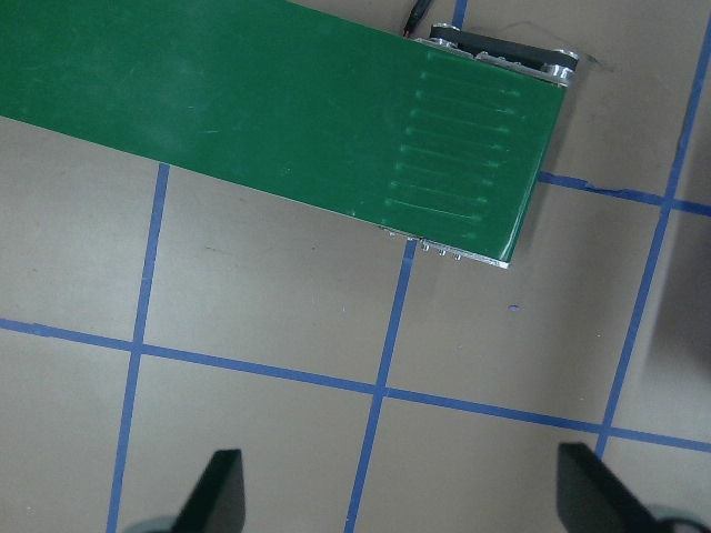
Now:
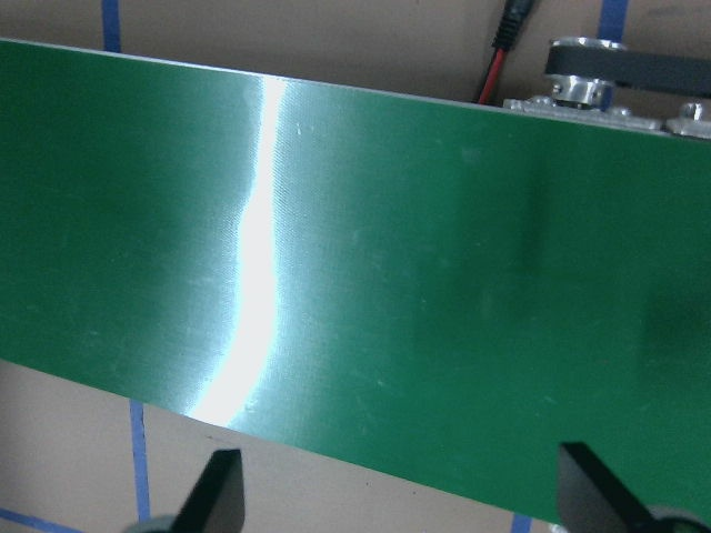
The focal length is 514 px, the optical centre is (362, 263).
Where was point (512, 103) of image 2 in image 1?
[419, 39]
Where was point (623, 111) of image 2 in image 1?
[460, 51]
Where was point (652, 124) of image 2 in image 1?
[470, 55]
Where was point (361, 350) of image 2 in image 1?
[341, 147]
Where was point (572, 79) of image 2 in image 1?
[441, 40]
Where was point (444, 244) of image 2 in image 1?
[386, 97]
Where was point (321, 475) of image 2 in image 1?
[282, 271]
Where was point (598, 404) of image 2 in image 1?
[445, 176]
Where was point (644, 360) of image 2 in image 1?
[464, 155]
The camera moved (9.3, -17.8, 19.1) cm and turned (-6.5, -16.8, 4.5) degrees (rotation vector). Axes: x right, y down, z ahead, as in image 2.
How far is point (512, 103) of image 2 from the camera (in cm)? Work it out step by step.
In image 1: (419, 39)
Lens distortion: small
Without the rotation = (419, 39) rotated by (6.5, 16.8, -4.5) degrees = (567, -67)
Shift in y = -67 − 103 = -170 px
Pixels from centre = -67 − 263 = -330 px
Depth = (focal length × move down − pixels from centre × move ahead) ÷ shift = (514 × (-17.8) − (-330) × 19.1) ÷ (-170) = (-9149.2 − (-6303)) ÷ (-170) = -2846.2 ÷ (-170) = 16.7 cm
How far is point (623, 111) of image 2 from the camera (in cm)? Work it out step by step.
In image 1: (460, 51)
Lens distortion: small
Without the rotation = (460, 51) rotated by (6.5, 16.8, -4.5) degrees = (619, -64)
Shift in y = -64 − 111 = -175 px
Pixels from centre = -64 − 263 = -327 px
Depth = (focal length × move down − pixels from centre × move ahead) ÷ shift = (514 × (-17.8) − (-327) × 19.1) ÷ (-175) = (-9149.2 − (-6245.7)) ÷ (-175) = -2903.5 ÷ (-175) = 16.6 cm
